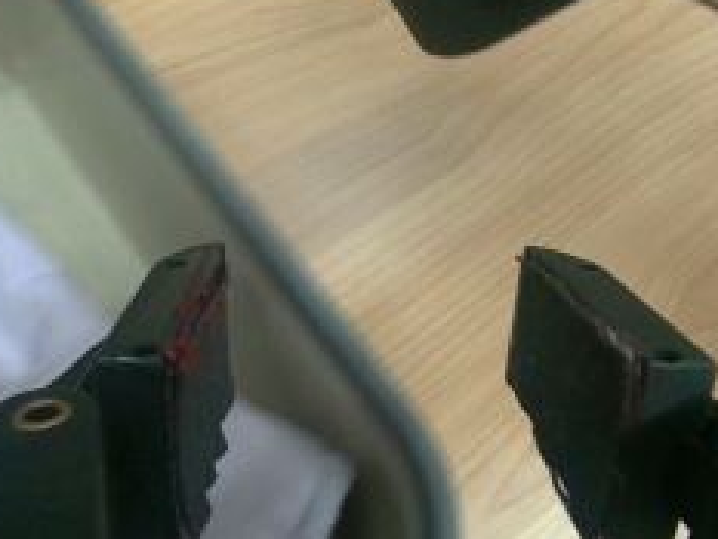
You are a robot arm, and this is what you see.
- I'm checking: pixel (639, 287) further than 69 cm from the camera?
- no
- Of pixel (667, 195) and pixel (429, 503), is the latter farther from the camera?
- no
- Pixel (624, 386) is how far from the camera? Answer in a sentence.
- Pixel (624, 386) has a depth from the camera of 7.7 cm.
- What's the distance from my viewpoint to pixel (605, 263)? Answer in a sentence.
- The image puts pixel (605, 263) at a depth of 28.4 cm.
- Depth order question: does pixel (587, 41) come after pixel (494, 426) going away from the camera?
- yes
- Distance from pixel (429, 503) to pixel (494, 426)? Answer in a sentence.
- The direct distance between pixel (494, 426) and pixel (429, 503) works out to 11.2 cm.
